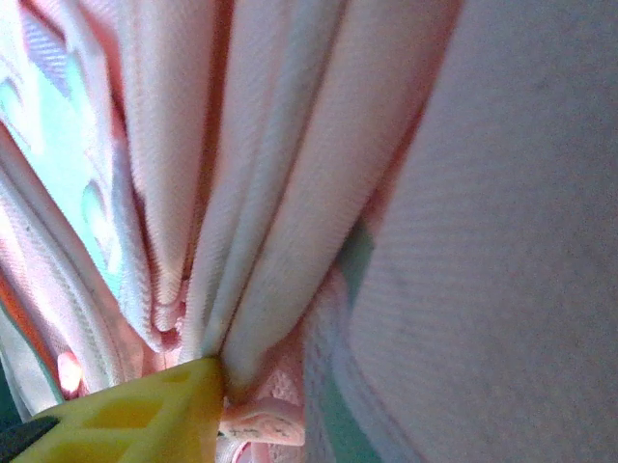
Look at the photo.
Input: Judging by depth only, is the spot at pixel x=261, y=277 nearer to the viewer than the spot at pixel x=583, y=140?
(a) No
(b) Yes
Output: a
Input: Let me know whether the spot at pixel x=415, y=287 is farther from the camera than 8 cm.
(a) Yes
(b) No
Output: b
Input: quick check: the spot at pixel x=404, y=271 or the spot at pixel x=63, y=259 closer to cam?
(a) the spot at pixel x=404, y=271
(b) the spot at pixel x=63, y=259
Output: a
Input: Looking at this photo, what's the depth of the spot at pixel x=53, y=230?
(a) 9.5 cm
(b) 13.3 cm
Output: b
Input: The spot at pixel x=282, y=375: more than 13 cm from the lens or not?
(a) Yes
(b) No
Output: b
